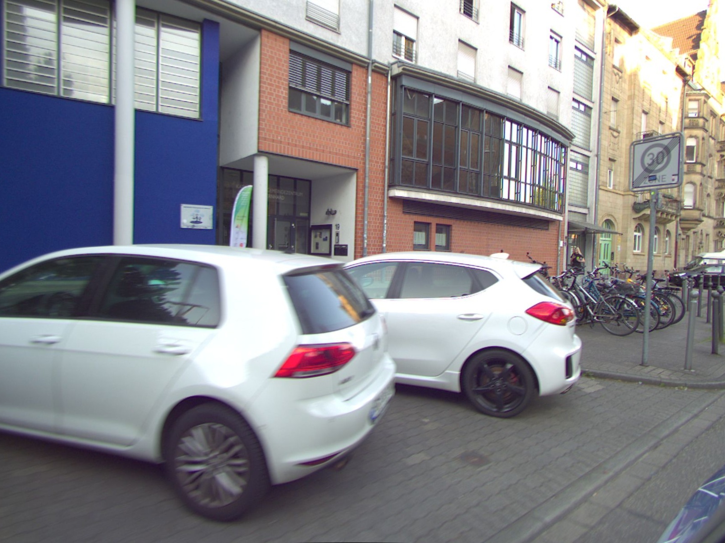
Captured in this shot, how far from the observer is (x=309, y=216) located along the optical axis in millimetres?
17079

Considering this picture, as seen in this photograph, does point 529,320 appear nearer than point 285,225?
Yes

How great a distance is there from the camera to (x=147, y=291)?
273 centimetres

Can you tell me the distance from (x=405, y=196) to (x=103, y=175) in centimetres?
949

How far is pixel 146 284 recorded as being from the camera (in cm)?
269

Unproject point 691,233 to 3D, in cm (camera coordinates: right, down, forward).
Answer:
(2781, -308, 3873)

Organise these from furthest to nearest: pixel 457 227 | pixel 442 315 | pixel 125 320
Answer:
pixel 457 227 → pixel 442 315 → pixel 125 320

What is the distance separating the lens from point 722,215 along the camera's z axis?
144 ft

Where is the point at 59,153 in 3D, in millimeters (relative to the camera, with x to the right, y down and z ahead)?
(-7041, -2644, 10265)

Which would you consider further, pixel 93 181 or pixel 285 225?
pixel 285 225

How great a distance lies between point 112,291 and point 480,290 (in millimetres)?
3132

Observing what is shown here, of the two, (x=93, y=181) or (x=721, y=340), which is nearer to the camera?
(x=721, y=340)

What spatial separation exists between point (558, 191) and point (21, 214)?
70.0 ft

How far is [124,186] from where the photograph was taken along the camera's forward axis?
10.4m

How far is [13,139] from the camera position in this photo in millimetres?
9840

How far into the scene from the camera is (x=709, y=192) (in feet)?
137

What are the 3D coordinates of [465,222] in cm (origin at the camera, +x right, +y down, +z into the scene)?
(424, -195, 1861)

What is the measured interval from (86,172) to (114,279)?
31.3 feet

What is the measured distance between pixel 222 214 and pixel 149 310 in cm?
1270

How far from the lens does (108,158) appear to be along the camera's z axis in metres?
10.8

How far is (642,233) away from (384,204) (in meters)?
24.4

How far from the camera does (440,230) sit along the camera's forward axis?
61.0 feet

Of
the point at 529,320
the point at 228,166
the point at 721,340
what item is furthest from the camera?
the point at 228,166
